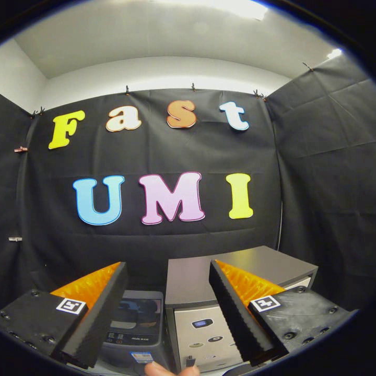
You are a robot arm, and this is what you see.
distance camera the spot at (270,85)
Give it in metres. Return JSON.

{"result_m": 1.245}

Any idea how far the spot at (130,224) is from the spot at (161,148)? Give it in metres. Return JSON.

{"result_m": 0.528}

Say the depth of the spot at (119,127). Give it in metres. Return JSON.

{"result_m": 0.974}

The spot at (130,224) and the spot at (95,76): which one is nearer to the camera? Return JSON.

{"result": "spot at (130,224)"}

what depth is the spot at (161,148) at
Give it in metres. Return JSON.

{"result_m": 0.981}

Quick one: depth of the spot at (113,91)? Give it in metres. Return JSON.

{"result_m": 1.052}

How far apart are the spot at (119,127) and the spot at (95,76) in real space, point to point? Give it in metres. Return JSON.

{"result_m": 0.829}

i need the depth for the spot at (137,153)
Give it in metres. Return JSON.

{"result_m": 0.955}

